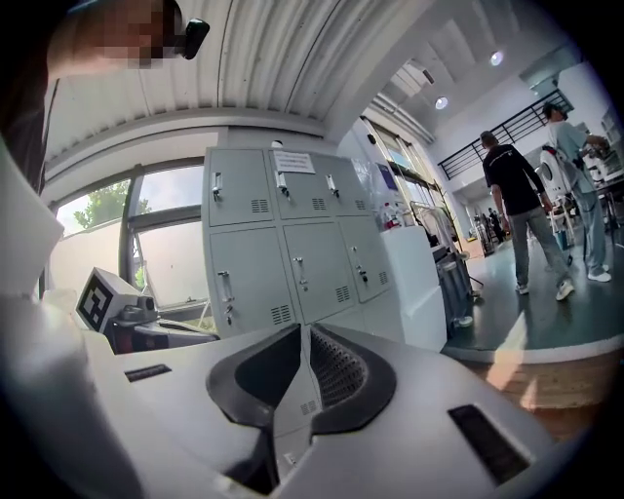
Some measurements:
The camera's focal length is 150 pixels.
Q1. Where along the depth axis is the spot at pixel (417, 141), counting from the camera? [centimetres]
A1. 395.4 cm.

Q2. how far the spot at pixel (415, 161) from the spot at pixel (417, 141)
[centimetres]
A2. 105.6 cm.

Q3. The spot at pixel (335, 299) — depth? [centimetres]
A3. 63.5 cm.

Q4. What depth does the camera see the spot at pixel (415, 161) at? [centimetres]
A4. 389.1 cm.

